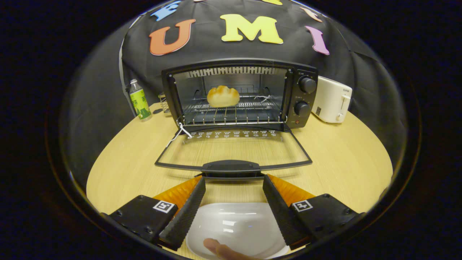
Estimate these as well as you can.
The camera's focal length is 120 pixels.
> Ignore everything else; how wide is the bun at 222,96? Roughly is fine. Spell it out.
seven centimetres
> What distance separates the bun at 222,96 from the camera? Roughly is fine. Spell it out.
twenty-three centimetres
